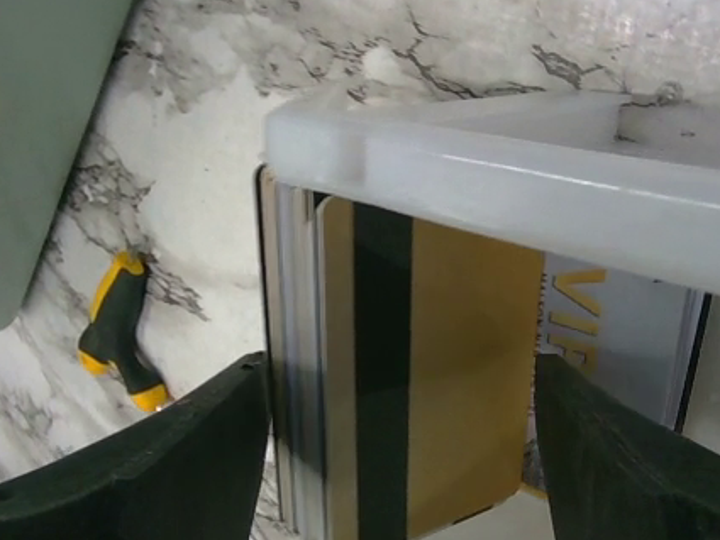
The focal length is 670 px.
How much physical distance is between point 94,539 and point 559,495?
79 millimetres

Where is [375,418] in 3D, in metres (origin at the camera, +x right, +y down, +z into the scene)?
(0.003, 0.031, 0.137)

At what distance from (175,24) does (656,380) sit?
19.5 centimetres

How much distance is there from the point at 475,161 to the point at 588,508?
0.190 feet

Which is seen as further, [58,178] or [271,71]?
[58,178]

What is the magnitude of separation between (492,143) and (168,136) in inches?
8.15

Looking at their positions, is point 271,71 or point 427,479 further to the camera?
point 271,71

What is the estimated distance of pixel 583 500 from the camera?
10.0 centimetres

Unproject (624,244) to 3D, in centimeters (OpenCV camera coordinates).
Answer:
(2.6, -0.3, 6.4)

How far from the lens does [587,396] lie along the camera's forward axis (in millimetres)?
110

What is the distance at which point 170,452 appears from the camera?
0.095m

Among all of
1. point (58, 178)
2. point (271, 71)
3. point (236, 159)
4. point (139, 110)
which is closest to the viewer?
point (271, 71)

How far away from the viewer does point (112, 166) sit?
29.3cm

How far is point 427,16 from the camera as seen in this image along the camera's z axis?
16.5 cm

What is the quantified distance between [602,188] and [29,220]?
12.21 inches

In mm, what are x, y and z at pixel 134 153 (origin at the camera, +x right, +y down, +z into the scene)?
(-90, -47, 278)

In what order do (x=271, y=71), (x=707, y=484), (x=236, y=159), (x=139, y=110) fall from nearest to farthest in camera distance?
(x=707, y=484) < (x=271, y=71) < (x=236, y=159) < (x=139, y=110)

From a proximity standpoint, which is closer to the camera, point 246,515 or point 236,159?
point 246,515

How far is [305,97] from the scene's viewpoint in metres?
0.203

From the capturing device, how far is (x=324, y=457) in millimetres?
135

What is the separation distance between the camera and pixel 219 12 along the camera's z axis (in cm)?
21.9

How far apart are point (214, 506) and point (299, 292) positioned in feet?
0.131

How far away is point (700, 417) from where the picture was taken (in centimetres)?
13.7
